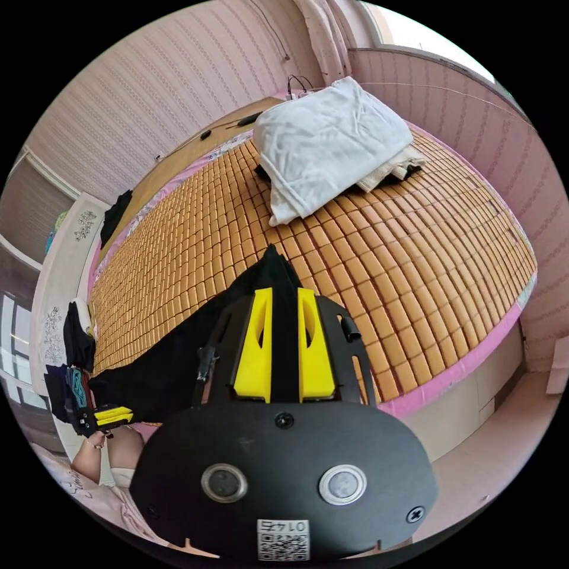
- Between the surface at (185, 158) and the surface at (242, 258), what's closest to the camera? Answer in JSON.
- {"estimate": "surface at (242, 258)"}
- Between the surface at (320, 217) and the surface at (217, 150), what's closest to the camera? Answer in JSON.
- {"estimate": "surface at (320, 217)"}
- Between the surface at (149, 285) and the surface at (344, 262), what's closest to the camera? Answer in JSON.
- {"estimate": "surface at (344, 262)"}
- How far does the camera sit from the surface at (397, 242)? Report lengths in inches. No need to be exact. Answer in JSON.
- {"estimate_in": 9}
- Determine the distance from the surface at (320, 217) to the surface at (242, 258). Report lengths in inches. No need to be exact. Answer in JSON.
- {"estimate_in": 6}
